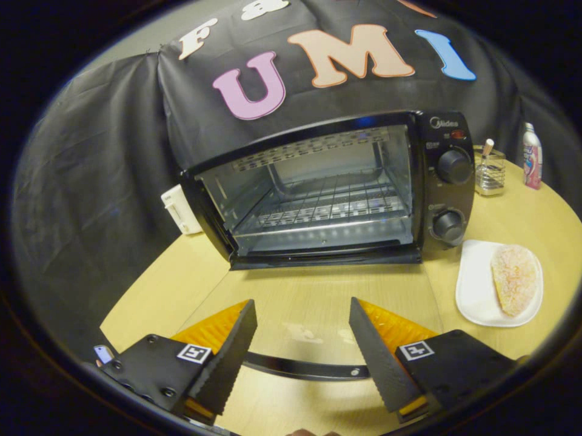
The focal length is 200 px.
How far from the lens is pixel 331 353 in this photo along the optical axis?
151 millimetres

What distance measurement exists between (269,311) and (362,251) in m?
0.147

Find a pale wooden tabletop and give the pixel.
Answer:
[551, 224]

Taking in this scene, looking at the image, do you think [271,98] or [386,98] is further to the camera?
[271,98]

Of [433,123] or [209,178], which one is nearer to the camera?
[433,123]

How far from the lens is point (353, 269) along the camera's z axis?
24.8 cm

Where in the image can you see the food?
[515, 279]

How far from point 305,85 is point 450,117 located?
0.580m

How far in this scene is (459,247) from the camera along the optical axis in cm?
19.9

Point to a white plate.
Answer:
(474, 290)

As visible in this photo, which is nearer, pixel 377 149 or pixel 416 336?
pixel 416 336

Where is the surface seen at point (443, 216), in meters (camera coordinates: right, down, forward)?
(0.159, -0.004, 0.164)

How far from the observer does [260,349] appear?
175mm

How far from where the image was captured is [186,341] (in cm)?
7.4

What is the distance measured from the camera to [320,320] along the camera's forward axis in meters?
0.193

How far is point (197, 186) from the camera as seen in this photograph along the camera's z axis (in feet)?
0.787

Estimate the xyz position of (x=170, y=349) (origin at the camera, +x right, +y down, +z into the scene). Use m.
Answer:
(-0.058, 0.067, 0.057)

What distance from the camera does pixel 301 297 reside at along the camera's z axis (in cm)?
23.5

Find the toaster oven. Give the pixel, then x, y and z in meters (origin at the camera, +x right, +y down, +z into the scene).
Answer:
[331, 191], at (0.082, -0.063, 0.393)

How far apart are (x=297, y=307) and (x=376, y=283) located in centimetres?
10.3

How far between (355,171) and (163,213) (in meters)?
0.791
